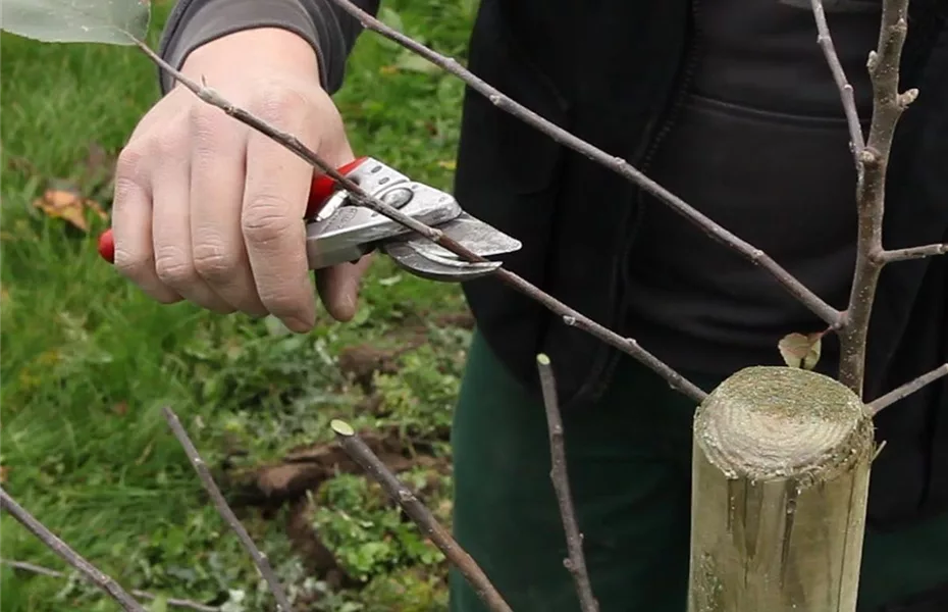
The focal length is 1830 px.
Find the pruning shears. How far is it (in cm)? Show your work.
Location: (386, 234)
Edges: (102, 234), (521, 246)
Size in the image = sqrt((521 - 102)^2 + (246 - 234)^2) = 419 px
Actual size: about 21.3 cm
Distance from the camera = focal length * actual size / size in the image = 1830 * 21.3 / 419 = 93.0 cm
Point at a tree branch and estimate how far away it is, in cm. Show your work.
Location: (432, 232)
Edges: (126, 33), (702, 400)
Size in the image = sqrt((702 - 126)^2 + (400 - 33)^2) = 683 px
Actual size: about 29.0 cm
Distance from the camera = focal length * actual size / size in the image = 1830 * 29.0 / 683 = 77.7 cm
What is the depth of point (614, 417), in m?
1.255
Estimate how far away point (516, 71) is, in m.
1.154
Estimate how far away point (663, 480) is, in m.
1.275
